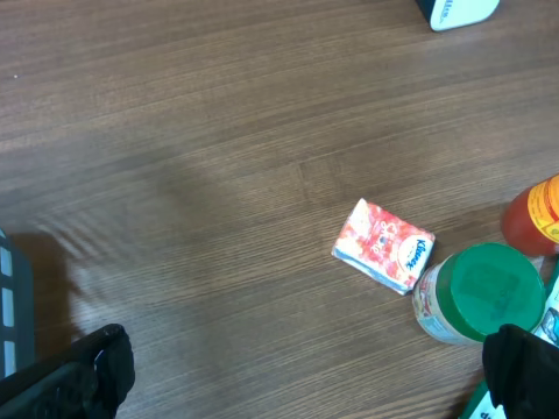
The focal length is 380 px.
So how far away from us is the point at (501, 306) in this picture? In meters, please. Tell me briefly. Somewhere near 0.233 m.
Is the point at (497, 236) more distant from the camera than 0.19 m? yes
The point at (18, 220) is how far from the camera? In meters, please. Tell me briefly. Close to 0.354 m.
